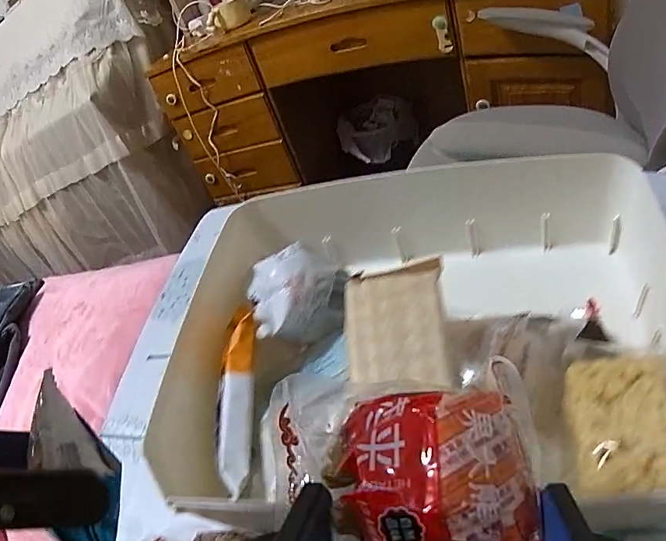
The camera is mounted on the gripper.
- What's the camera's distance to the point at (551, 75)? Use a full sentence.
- From the viewpoint of this photo, the point at (551, 75) is 95.7 centimetres away.
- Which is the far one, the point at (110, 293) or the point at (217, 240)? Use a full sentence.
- Of the pair the point at (110, 293) and the point at (217, 240), the one farther out is the point at (110, 293).
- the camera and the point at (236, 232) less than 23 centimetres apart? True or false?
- False.
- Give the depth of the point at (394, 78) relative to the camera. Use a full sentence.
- The estimated depth of the point at (394, 78) from the camera is 157.4 centimetres.
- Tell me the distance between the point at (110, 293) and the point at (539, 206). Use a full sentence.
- A string stretched from the point at (110, 293) to the point at (539, 206) would measure 73.7 centimetres.
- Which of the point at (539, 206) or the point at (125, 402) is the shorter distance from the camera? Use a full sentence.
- Looking at the point at (539, 206) and the point at (125, 402), the camera sits closer to the point at (539, 206).
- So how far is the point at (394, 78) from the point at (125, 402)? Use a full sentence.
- The real-world distance between the point at (394, 78) and the point at (125, 402) is approximately 145.5 centimetres.
